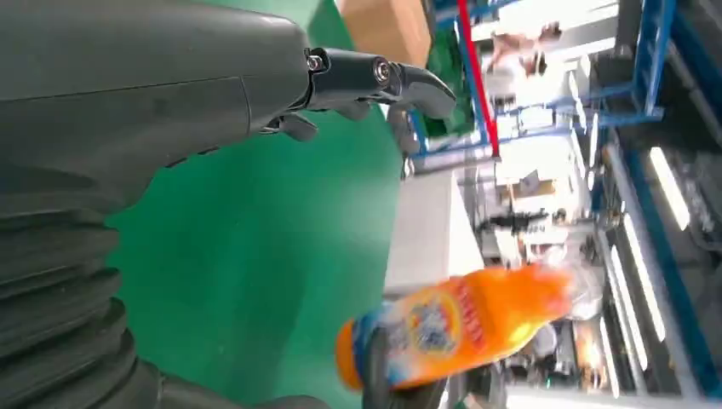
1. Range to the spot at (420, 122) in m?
3.04
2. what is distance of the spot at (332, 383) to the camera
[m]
0.56
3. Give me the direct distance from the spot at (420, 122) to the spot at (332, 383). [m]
2.71
